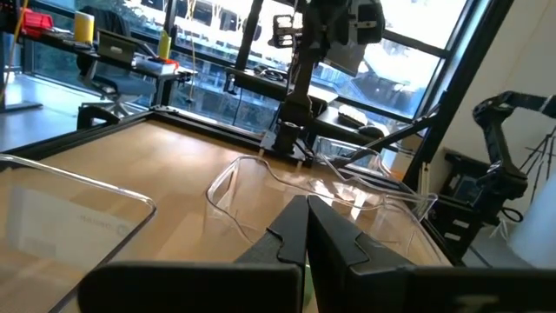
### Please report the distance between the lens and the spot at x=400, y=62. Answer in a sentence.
The distance from the camera to the spot at x=400, y=62 comes out to 346 centimetres.

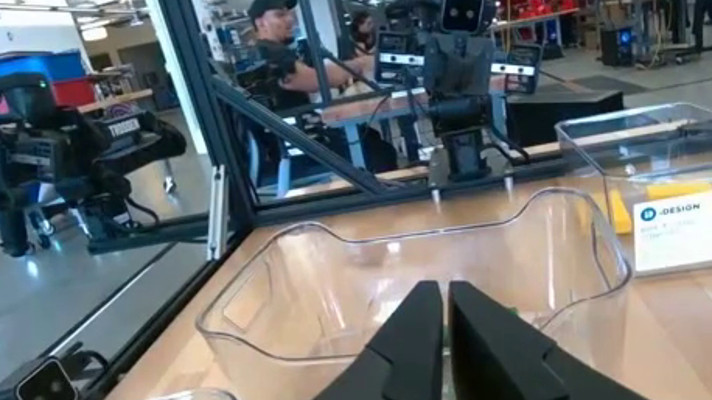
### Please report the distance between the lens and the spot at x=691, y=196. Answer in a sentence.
The distance from the camera to the spot at x=691, y=196 comes out to 37 centimetres.

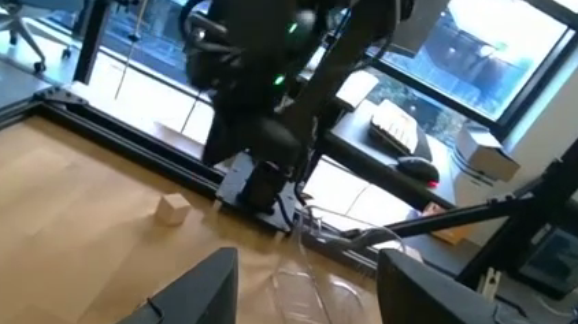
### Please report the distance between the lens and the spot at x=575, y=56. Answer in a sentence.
The distance from the camera to the spot at x=575, y=56 comes out to 316 centimetres.

